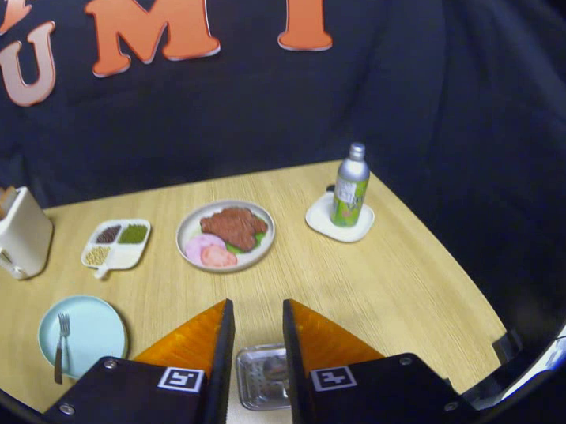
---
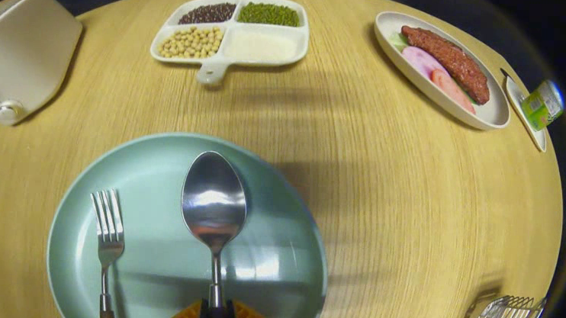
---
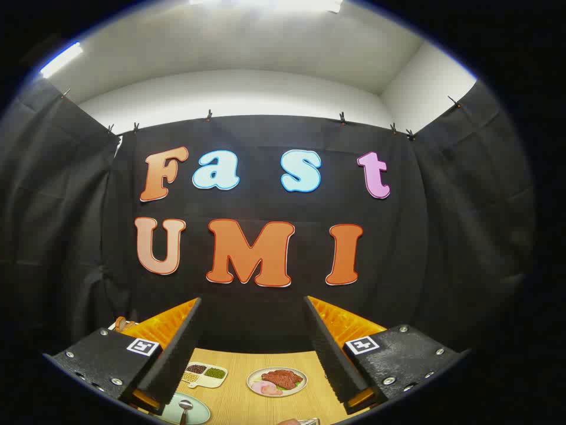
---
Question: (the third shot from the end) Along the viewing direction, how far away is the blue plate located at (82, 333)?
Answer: The distance from the camera to the blue plate located at (82, 333) is 30.7 cm.

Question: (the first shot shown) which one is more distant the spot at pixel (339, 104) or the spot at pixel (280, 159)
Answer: Given the spot at pixel (339, 104) and the spot at pixel (280, 159), the farther one from the lens is the spot at pixel (280, 159).

